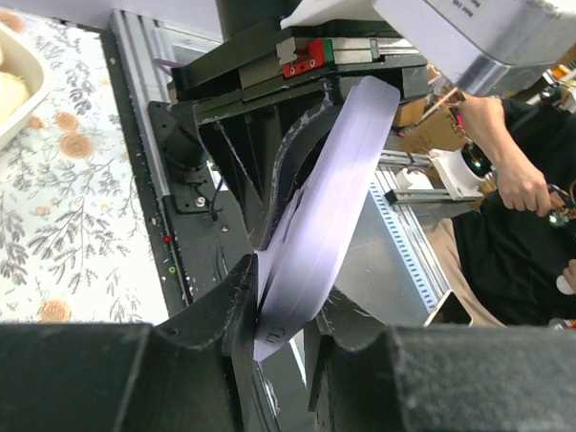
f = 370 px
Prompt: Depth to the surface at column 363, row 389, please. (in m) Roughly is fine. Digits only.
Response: 0.05

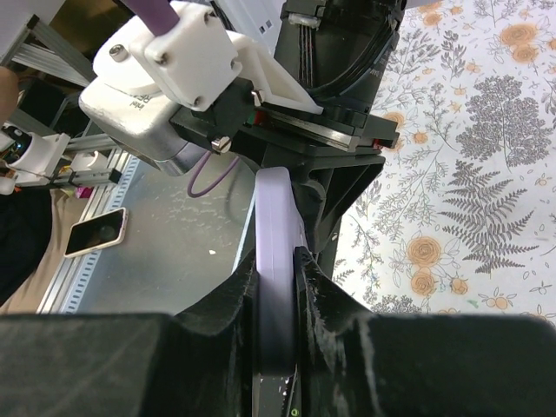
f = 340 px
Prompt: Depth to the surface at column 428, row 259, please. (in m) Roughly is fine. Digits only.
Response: 0.42

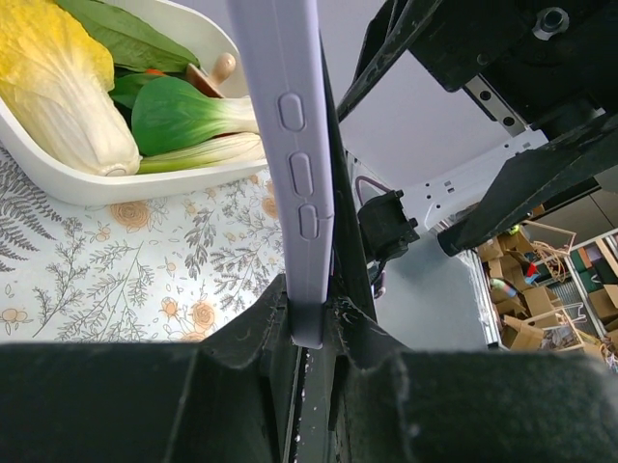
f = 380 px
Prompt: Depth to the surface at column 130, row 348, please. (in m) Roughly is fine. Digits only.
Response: 0.03

